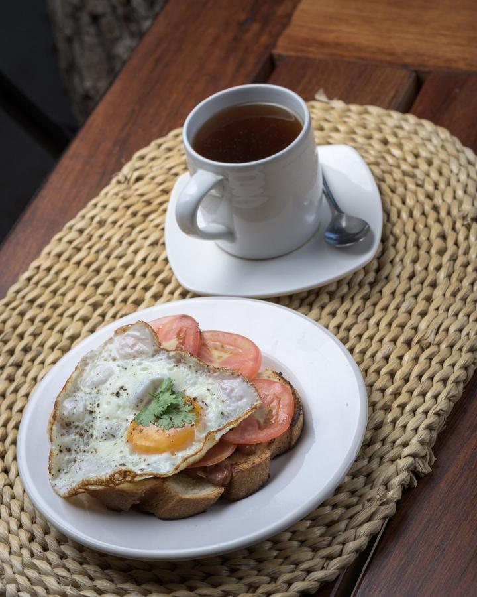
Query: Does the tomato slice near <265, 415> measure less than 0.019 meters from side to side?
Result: no
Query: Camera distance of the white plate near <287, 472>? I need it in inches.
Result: 28.0 inches
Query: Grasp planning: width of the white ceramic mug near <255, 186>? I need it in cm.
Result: 9.3 centimeters
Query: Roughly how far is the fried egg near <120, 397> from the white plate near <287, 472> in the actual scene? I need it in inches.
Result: 4.5 inches
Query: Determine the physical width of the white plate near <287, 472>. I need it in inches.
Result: 8.4 inches
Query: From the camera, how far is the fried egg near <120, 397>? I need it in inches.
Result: 28.8 inches
